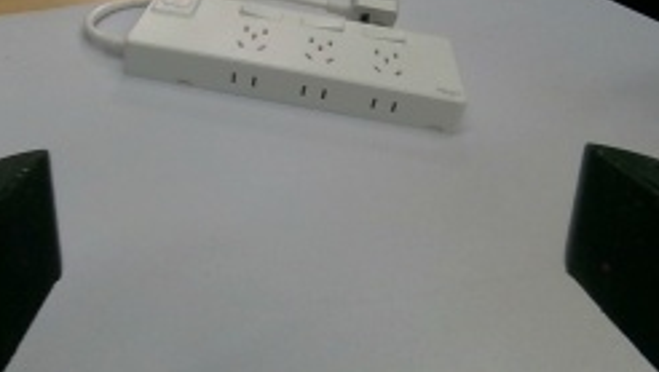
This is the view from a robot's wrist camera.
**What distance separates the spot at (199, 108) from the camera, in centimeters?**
34.4 centimeters

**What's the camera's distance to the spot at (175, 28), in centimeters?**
36.1 centimeters

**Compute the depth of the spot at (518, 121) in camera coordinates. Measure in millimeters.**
404 millimeters

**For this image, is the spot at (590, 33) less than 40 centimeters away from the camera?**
no

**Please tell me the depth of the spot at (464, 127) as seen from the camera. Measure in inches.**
15.3 inches

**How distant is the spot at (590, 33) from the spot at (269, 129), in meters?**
0.355 meters

